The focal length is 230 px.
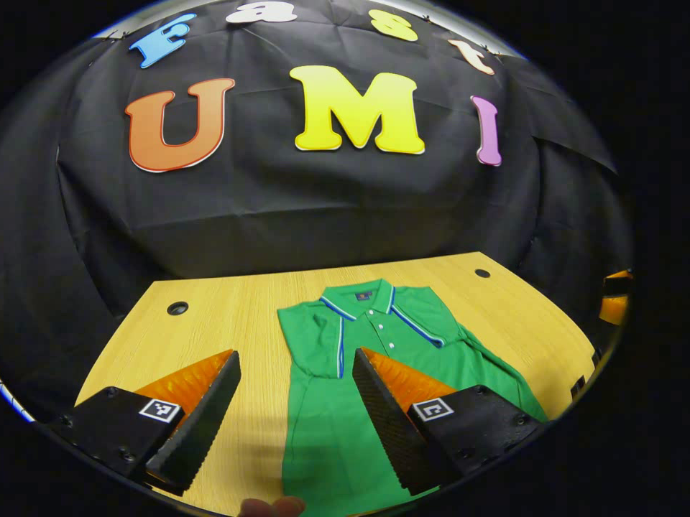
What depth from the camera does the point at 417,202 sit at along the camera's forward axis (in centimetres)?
58.0

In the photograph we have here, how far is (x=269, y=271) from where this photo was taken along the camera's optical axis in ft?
1.89

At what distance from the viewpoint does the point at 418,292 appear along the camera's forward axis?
49.6 centimetres

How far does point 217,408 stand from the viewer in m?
0.08

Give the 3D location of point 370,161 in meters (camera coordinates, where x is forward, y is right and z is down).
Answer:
(0.518, 0.072, -0.269)

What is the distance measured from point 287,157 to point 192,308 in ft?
1.44

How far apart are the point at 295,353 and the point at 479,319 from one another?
14.54 inches

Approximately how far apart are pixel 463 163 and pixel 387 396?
0.67m

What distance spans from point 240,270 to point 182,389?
0.52 metres

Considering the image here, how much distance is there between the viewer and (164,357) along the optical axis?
0.25m

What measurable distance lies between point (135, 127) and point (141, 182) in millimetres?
187

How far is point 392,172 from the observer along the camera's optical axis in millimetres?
538

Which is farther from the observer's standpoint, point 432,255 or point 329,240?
point 432,255

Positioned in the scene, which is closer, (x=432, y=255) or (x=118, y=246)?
(x=118, y=246)

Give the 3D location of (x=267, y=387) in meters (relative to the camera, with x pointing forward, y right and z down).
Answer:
(0.249, -0.094, 0.196)

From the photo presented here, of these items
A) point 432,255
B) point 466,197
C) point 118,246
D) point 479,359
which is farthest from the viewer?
point 432,255

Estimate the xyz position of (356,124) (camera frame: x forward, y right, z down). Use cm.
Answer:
(47.3, 4.6, -36.7)

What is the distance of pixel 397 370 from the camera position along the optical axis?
0.11m

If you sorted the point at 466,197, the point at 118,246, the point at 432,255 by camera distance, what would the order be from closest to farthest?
1. the point at 118,246
2. the point at 466,197
3. the point at 432,255

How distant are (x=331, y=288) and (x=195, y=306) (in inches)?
12.02

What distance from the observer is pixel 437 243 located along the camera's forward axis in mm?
666

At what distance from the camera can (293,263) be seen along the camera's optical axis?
58.2 centimetres

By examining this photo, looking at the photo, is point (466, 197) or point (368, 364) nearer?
point (368, 364)
